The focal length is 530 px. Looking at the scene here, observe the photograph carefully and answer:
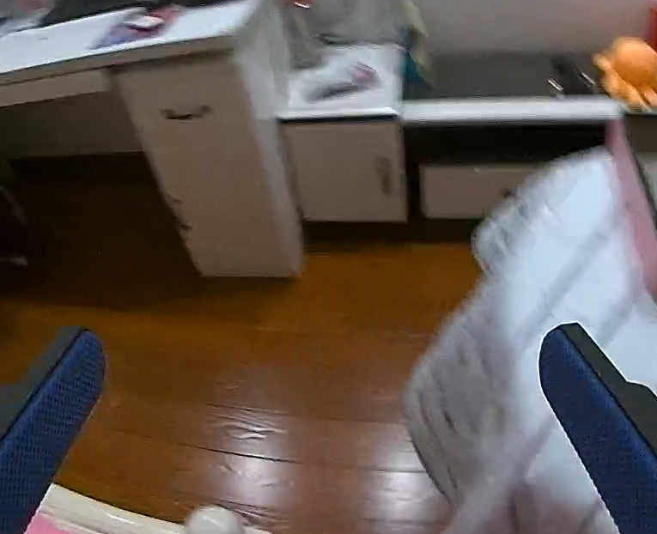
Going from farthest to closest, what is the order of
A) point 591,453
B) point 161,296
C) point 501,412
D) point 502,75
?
point 161,296 > point 502,75 > point 501,412 > point 591,453

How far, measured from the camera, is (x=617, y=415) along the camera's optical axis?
0.265ft

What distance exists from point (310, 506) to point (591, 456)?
3.491 ft

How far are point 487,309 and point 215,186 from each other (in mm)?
921

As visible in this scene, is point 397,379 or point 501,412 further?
point 397,379

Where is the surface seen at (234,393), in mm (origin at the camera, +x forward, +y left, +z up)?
(1258, 227, -314)

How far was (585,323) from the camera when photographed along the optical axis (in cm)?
42.1

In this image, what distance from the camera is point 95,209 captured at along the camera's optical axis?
183.7 centimetres

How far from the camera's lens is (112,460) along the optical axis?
3.755 ft

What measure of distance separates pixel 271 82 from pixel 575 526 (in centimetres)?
114.7

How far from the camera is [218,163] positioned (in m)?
1.21

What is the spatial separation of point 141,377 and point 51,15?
1.10m

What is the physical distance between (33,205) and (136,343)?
958 mm

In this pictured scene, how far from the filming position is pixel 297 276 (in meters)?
1.49

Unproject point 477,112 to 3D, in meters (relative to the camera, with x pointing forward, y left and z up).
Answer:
(1.228, -0.370, 0.373)

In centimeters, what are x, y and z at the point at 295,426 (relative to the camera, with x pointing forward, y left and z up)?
(118.1, 7.5, -36.9)

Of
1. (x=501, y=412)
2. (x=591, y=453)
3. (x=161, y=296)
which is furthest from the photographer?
(x=161, y=296)

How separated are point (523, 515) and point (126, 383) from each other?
1163 millimetres

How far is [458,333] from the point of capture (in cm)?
53.1

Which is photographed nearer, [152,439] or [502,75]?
[152,439]

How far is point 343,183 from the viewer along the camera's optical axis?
1.40 meters

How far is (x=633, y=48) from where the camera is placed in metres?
1.12
